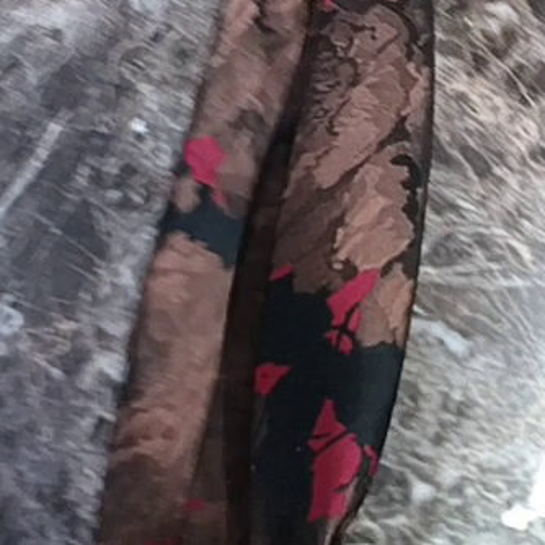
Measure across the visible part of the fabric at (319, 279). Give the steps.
Actual span ≈ 6.7 cm
Edges: (148, 269), (414, 285)
Span in pixels = √((414 − 148)² + (285 − 269)²) = 266 px
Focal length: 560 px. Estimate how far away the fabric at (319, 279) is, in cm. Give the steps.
Distance from the camera = focal length × actual span / span in pixels = 560 × 6.7 / 266 = 14.1 cm
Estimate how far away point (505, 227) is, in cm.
14.0
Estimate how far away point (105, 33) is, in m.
0.17
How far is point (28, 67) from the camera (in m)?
0.16
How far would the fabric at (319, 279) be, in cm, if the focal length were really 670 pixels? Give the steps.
Distance from the camera = focal length × actual span / span in pixels = 670 × 6.7 / 266 = 16.9 cm
